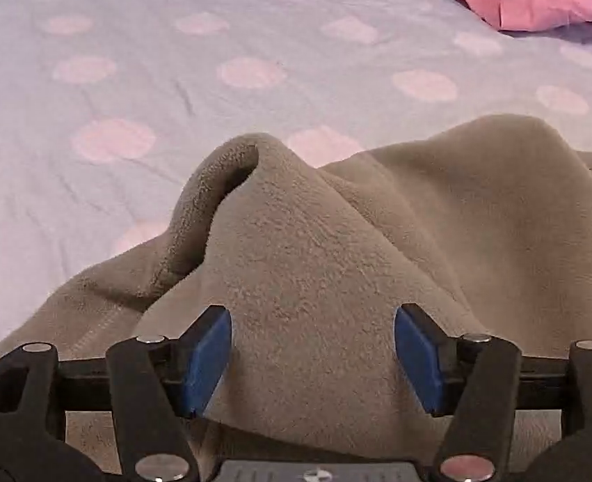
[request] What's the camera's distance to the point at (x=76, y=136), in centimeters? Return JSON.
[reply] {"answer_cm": 41.4}
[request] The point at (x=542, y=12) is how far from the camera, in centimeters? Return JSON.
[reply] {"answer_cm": 65.6}
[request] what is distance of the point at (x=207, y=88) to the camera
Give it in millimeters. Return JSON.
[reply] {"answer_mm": 482}
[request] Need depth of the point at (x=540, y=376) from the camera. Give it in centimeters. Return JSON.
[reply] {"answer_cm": 8.9}
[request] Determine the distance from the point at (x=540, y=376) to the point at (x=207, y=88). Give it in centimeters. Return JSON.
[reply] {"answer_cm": 44.9}
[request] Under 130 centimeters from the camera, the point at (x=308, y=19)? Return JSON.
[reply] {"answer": true}
